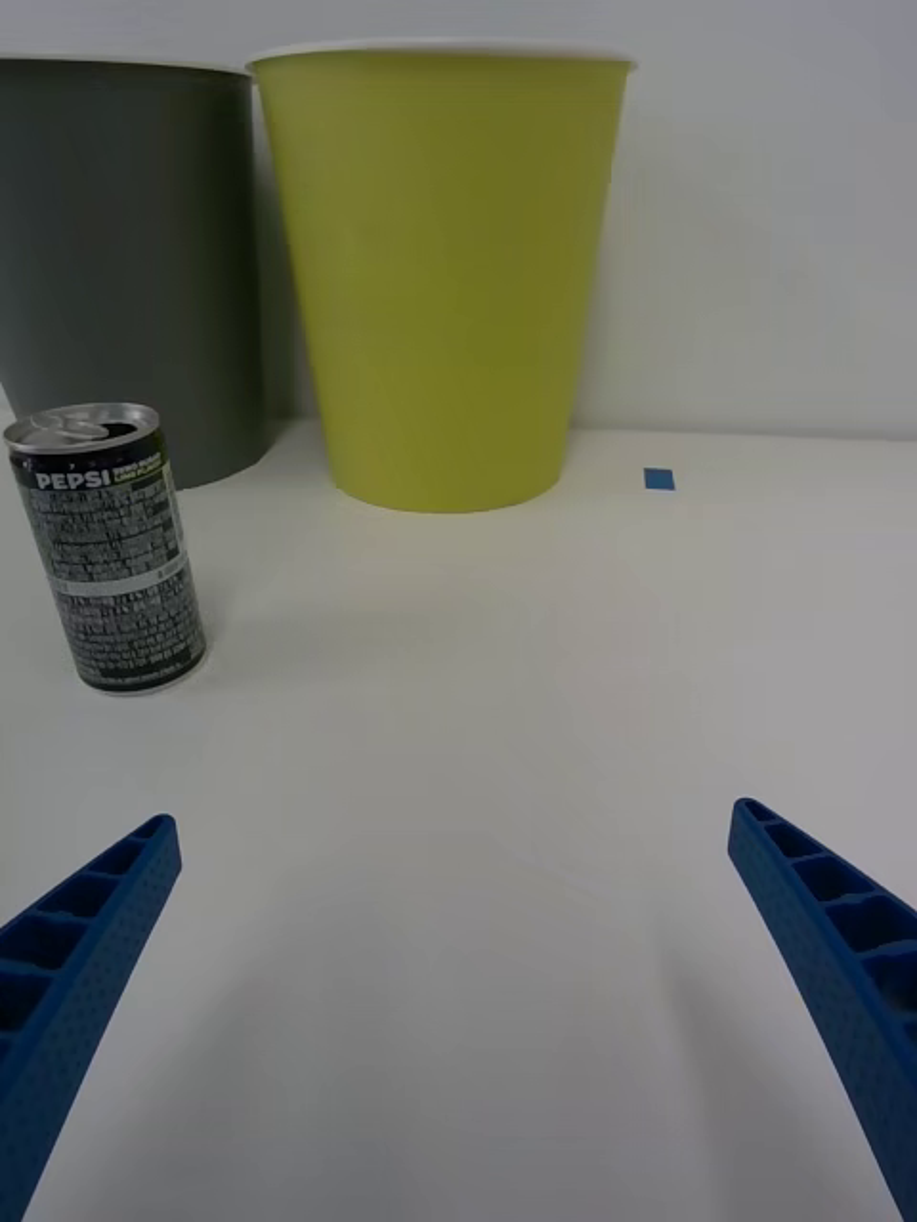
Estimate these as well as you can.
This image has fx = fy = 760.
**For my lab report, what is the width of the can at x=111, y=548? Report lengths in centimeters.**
Approx. 5.0 centimeters.

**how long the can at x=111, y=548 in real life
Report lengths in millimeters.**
Approx. 112 millimeters.

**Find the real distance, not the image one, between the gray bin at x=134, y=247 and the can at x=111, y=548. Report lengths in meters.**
Approx. 0.229 meters.

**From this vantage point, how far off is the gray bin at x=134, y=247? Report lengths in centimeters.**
Approx. 40.2 centimeters.

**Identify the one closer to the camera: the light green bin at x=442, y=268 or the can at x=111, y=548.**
The can.

